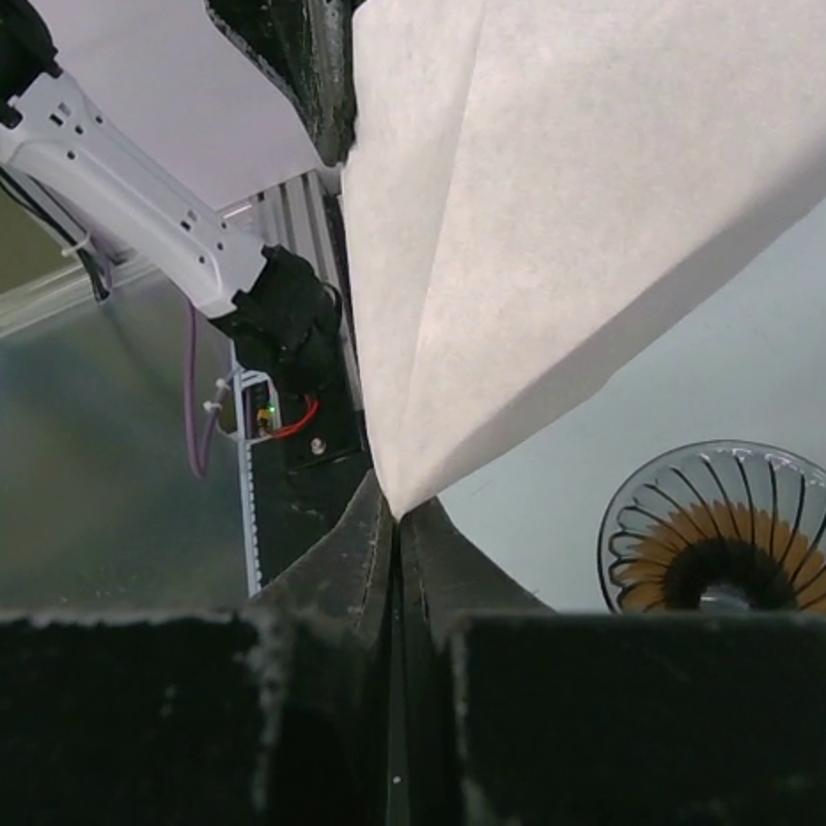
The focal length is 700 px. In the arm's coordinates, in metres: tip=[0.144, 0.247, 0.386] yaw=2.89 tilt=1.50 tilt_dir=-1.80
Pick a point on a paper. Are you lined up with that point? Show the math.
Paper: at (582, 151)
Where the gripper would land, going straight down: (579, 750)
Gap right in the image ≈ 0.048 m
Gap up in the image ≈ 0.019 m
Image right, in the arm's axes = (cos(yaw), sin(yaw)) = (cos(2.89), sin(2.89)) = (-0.969, 0.249)
Image up, in the arm's axes = (-sin(yaw), cos(yaw)) = (-0.249, -0.969)
Move = gap right * image right + gap up * image up = 0.048 * (-0.969, 0.249) + 0.019 * (-0.249, -0.969) = (-0.051, -0.006) m
New position = tip + move = (0.144, 0.247) + (-0.051, -0.006) = (0.093, 0.241) m
Distance to move = sqrt((-0.051)^2 + (-0.006)^2) = 0.051 m
Lined up (within 0.02 m)? 0.051 >= 0.02, so no
